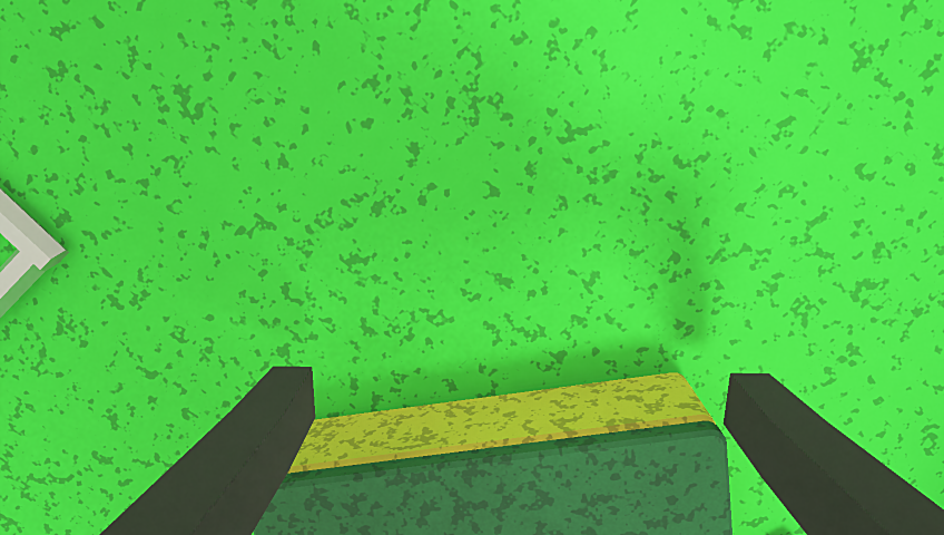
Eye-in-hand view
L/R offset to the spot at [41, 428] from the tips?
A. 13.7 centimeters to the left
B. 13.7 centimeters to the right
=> A
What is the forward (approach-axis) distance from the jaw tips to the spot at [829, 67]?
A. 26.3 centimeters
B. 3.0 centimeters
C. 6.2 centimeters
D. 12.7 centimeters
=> B
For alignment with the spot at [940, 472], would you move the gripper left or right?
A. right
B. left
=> A
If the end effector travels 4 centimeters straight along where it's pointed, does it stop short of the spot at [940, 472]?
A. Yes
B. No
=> B
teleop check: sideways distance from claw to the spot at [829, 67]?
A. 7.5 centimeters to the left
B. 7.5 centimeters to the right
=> B
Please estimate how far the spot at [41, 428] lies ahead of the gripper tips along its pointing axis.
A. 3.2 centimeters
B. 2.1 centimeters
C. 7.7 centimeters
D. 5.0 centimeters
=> A
